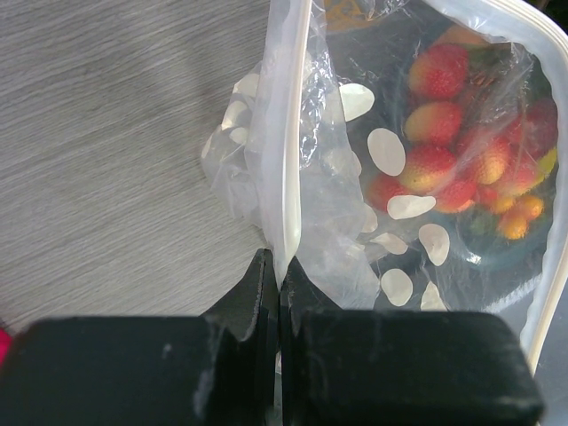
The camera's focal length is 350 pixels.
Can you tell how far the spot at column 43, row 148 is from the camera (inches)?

It's 10.4 inches away.

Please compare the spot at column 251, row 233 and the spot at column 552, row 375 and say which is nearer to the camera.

Should be the spot at column 251, row 233.

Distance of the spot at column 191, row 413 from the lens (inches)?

1.3 inches or so.

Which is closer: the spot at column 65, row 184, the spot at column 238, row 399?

Going with the spot at column 238, row 399.

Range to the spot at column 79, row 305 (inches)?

That's 12.0 inches.

